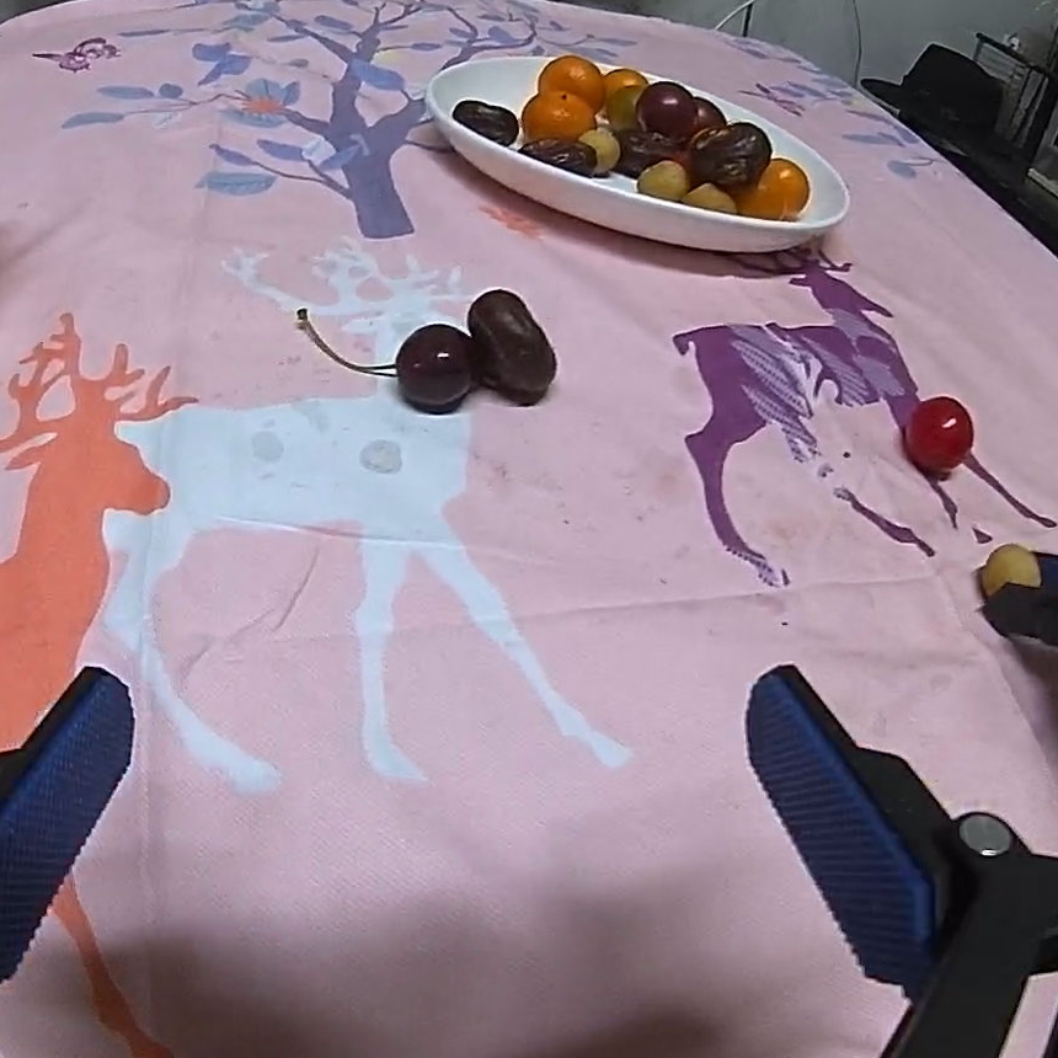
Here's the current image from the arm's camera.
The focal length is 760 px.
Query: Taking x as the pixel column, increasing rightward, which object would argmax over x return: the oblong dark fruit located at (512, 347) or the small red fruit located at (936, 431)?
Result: the small red fruit
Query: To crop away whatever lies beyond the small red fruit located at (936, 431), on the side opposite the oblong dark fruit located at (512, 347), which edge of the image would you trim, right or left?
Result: right
